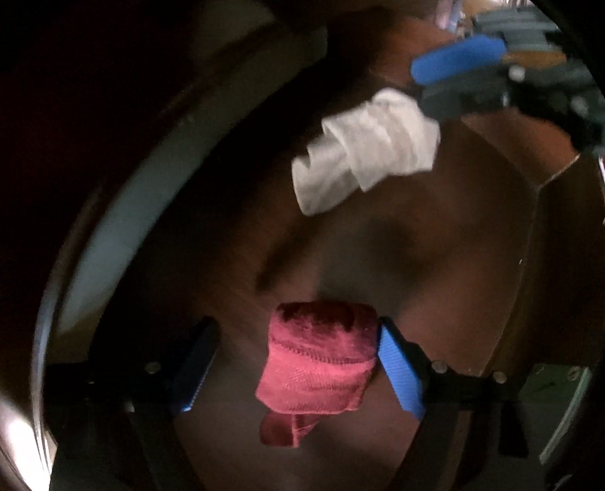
(1) Distance of the dark wooden drawer floor at pixel column 435, row 272 relative to the spot at pixel column 351, row 101 in metres? Round it. Leave out the unit.
Solution: 0.15
(2) What distance is the spot at pixel column 184, row 374 from the camera at in metres? Round it. Leave out the unit.
Solution: 0.07
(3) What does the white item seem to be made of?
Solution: Fabric.
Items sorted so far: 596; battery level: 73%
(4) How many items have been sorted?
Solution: So far, 596 items have been sorted.
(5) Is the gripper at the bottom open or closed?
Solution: It's open.
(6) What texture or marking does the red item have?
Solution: It has a soft, fuzzy texture with a stitched seam across it.
(7) At what distance from the camera does the dark wooden drawer floor at pixel column 435, row 272 appear in metres? Round it. Leave out the unit.
Solution: 0.13
